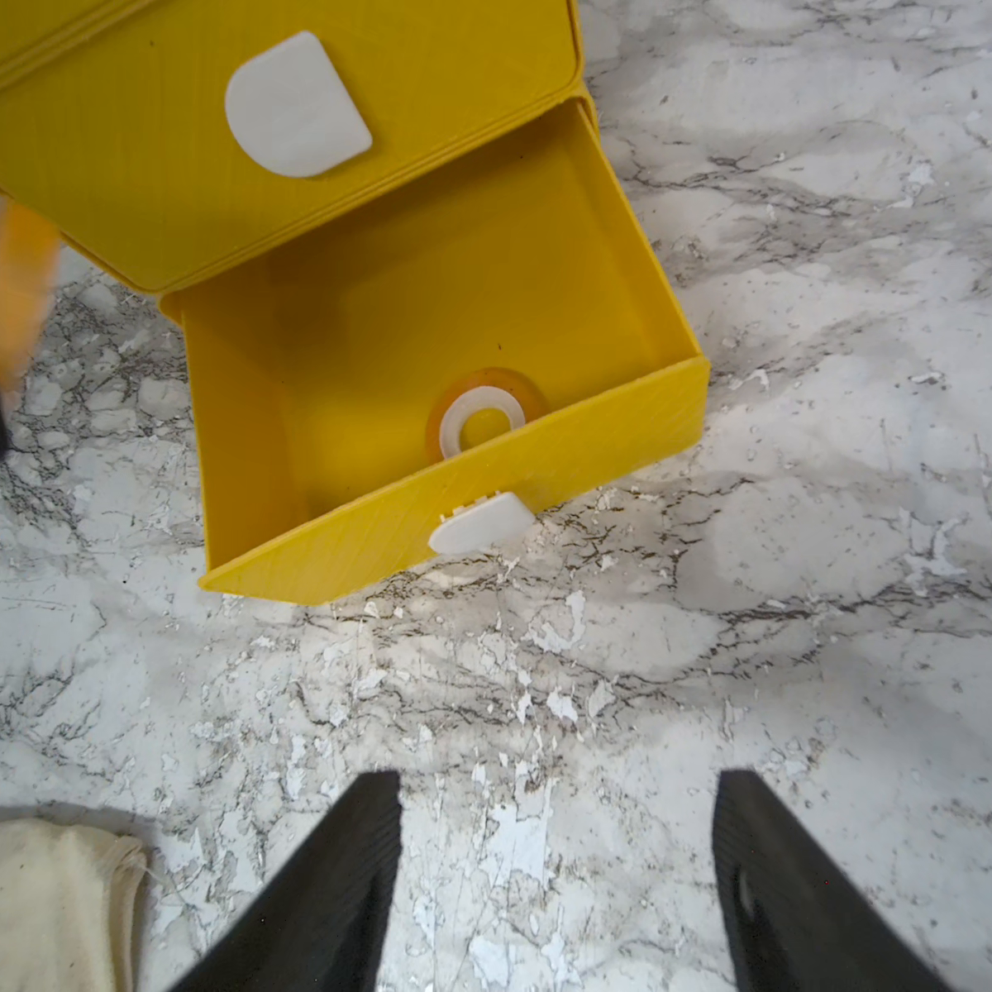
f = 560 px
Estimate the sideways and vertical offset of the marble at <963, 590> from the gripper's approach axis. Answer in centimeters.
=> Go 14.4 centimeters right and 2.6 centimeters down.
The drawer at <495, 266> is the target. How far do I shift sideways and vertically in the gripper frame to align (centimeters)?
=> Go 2.4 centimeters left and 5.9 centimeters up.
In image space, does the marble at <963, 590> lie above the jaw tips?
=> Yes.
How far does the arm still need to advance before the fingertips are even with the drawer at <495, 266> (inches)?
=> Roughly 8.8 inches.
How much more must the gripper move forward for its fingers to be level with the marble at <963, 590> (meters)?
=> Close to 0.095 meters.
